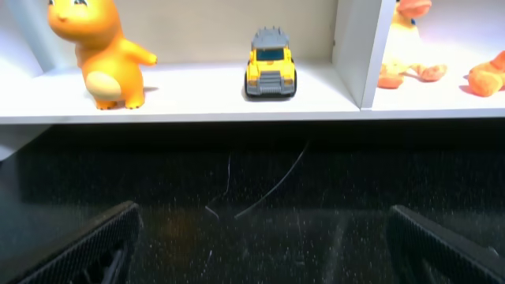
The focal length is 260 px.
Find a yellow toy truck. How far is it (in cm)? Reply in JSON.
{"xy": [271, 73], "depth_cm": 30.7}
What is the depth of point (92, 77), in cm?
29.6
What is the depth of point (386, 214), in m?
0.284
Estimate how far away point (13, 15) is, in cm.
42.1
